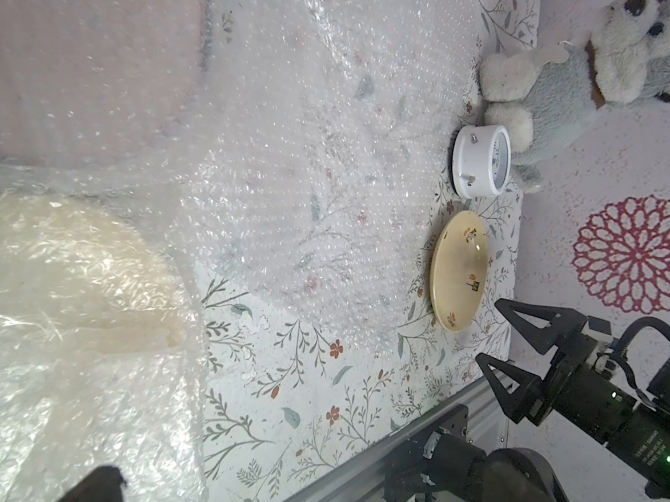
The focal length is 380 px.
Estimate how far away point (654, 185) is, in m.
0.580
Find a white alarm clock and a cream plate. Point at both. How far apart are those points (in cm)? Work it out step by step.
White alarm clock: at (482, 146), depth ≈ 45.8 cm
Cream plate: at (459, 263), depth ≈ 49.6 cm
Gap across the image ≈ 13.1 cm
Depth gap = 49.6 - 45.8 = 3.8 cm
Total distance = √(gap across the image² + depth gap²) = √(13.1² + 3.8²) = 13.6 cm
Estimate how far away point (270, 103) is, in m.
0.278
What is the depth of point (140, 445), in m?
0.195
